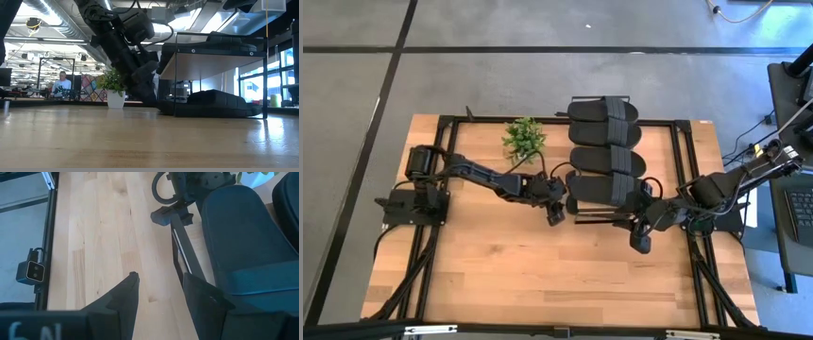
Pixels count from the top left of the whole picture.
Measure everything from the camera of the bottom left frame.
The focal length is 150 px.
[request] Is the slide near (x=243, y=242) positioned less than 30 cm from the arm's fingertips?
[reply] yes
